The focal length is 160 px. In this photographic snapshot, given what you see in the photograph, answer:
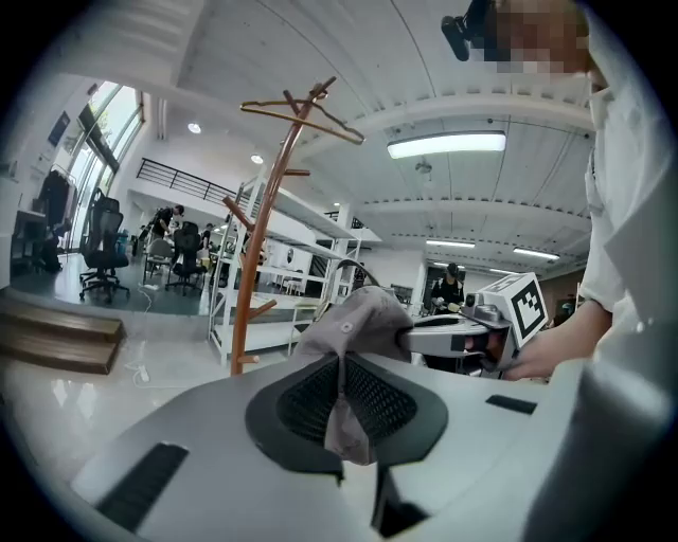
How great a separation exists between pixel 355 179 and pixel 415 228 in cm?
232.0

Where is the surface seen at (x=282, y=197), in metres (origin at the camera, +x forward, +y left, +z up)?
(1.663, 0.653, 0.854)

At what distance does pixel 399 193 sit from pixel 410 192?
0.210 m

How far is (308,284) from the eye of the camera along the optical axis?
5.119 meters

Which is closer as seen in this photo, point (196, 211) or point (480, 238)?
point (480, 238)

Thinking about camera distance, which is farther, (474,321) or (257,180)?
(257,180)

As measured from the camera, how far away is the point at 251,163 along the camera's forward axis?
18.651 ft

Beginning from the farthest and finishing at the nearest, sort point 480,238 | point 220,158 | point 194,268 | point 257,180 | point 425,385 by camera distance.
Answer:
point 220,158, point 480,238, point 194,268, point 257,180, point 425,385

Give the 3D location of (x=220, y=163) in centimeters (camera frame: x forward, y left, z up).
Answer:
(492.0, 489.7, 449.5)

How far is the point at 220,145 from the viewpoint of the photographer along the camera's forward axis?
14.194 ft

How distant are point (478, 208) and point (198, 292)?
17.296 feet

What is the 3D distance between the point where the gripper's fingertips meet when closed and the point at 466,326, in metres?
0.147

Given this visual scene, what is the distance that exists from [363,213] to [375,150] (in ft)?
5.755

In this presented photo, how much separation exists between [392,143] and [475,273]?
6.618 meters

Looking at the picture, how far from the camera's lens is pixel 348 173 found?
253.2cm

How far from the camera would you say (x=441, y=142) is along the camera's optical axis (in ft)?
3.687

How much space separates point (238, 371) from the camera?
33.5 cm

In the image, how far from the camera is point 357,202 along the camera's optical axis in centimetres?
345.4

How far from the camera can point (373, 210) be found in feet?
10.992

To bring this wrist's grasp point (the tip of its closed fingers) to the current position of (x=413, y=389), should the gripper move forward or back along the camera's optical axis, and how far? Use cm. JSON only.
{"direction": "back", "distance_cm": 4.9}

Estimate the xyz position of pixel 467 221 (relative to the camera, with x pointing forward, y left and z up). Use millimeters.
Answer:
(2949, -2882, 1141)

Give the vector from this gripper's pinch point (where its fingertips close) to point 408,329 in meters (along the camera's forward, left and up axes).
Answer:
(0.075, -0.078, -0.019)

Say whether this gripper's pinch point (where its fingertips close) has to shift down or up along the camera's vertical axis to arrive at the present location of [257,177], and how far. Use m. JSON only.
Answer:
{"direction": "up", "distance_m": 0.981}

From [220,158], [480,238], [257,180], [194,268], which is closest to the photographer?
[257,180]

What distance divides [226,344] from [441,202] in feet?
12.801

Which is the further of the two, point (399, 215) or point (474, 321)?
point (399, 215)

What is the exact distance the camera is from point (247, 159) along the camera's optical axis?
5475 mm
